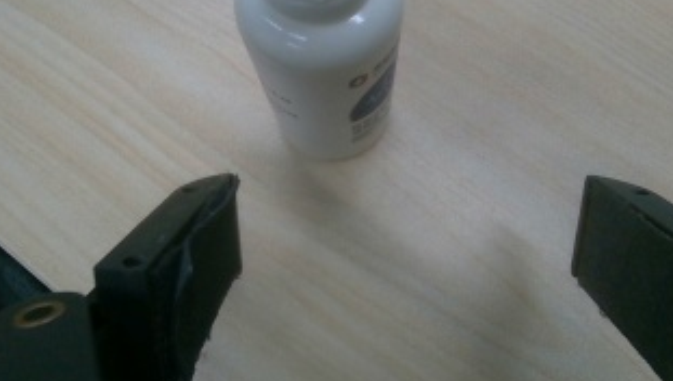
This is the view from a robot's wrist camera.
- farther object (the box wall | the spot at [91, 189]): Can't see any box wall.
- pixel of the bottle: [321, 50]
